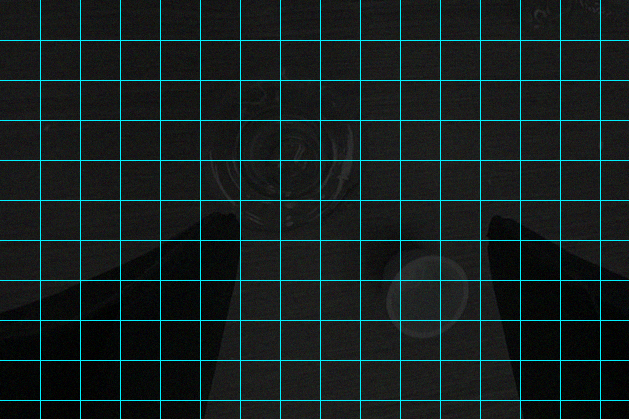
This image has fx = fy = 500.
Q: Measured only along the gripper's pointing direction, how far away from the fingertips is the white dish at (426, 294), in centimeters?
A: 3.9 cm
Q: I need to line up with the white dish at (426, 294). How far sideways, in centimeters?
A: 3.3 cm right
